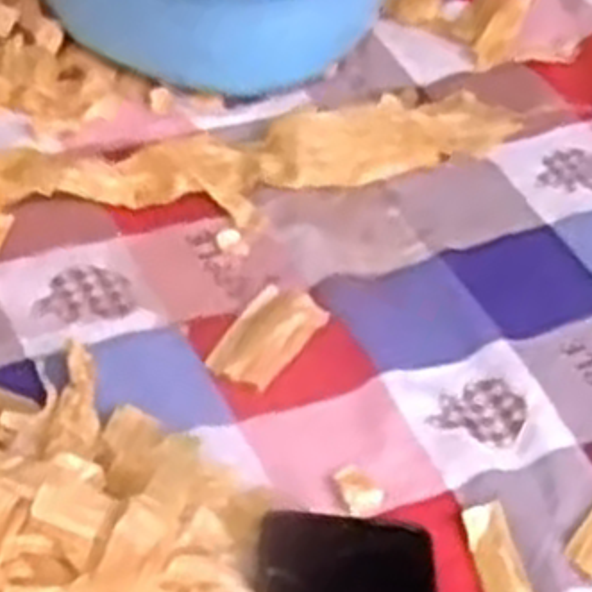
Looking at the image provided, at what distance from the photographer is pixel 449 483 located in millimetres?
641

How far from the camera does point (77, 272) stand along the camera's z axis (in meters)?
0.738

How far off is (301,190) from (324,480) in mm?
203

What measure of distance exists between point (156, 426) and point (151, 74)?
277 mm

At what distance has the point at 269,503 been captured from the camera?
63.0cm

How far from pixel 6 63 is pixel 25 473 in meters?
0.331

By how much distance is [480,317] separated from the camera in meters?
0.725

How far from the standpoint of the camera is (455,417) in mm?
673

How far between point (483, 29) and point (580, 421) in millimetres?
324

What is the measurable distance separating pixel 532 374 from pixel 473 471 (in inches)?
2.91

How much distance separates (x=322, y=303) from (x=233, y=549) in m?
0.166

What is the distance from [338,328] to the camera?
711 millimetres

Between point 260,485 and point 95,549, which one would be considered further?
point 260,485

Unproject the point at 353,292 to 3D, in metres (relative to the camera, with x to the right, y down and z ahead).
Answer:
(0.030, -0.002, 0.731)

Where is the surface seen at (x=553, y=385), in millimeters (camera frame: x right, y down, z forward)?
(129, 45, 701)

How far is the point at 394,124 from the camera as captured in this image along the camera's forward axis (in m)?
0.824

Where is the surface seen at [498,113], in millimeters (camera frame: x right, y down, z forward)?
(121, -109, 852)

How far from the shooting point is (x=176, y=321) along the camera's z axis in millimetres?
719

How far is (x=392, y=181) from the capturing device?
800 millimetres
